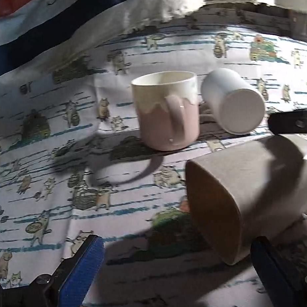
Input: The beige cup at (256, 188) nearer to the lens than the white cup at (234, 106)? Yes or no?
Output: Yes
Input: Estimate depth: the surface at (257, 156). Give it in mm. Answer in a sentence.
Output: The z-distance from the camera to the surface at (257, 156) is 116 mm.
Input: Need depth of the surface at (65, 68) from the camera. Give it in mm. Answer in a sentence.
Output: In camera coordinates, the surface at (65, 68) has a depth of 340 mm.
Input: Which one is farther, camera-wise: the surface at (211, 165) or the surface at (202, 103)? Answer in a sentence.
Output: Depth comparison of the surface at (211, 165) and the surface at (202, 103): the farther is the surface at (202, 103).
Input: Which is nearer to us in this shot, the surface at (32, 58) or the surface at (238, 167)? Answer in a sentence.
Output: Between the surface at (32, 58) and the surface at (238, 167), the lens is nearest to the surface at (238, 167).
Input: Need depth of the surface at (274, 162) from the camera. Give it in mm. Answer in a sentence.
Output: The surface at (274, 162) is at a depth of 110 mm.
